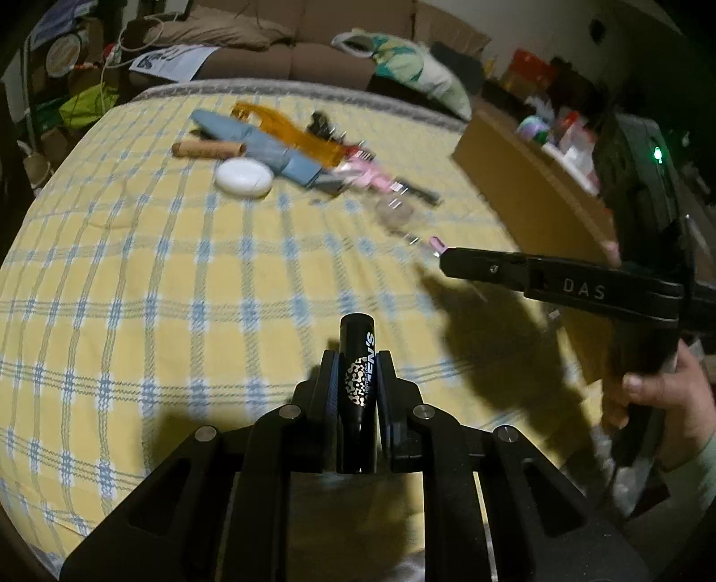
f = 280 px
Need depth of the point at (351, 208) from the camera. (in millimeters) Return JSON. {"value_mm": 218}
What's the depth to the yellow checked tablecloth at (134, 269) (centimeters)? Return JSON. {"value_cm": 13.1}
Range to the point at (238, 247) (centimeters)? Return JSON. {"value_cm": 16.4}
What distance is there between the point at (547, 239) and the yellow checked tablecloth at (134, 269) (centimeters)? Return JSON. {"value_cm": 35.6}
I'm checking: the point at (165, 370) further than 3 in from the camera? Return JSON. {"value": true}
